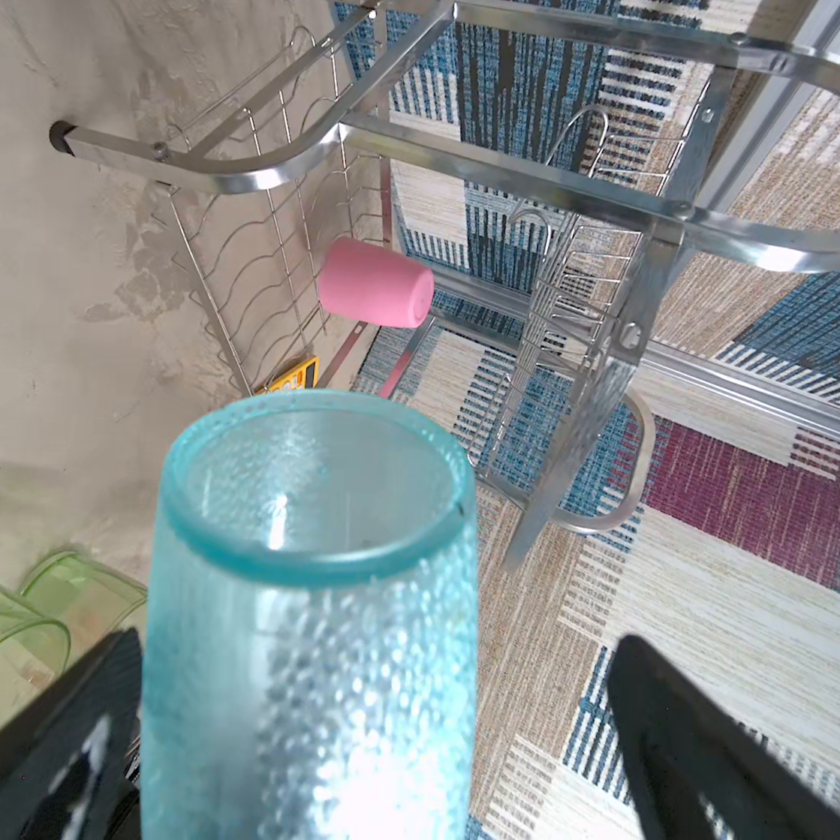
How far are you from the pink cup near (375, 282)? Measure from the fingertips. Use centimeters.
42.8

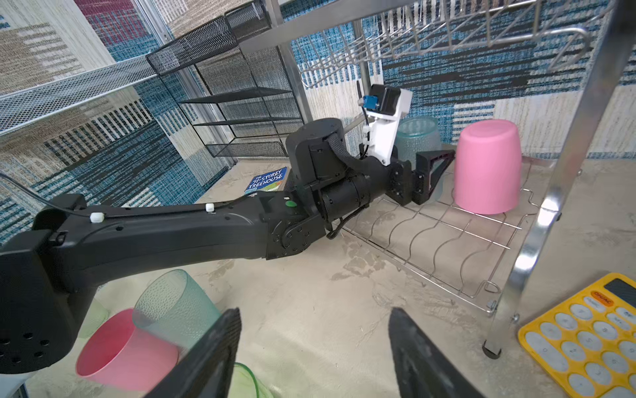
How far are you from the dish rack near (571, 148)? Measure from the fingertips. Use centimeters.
20.6

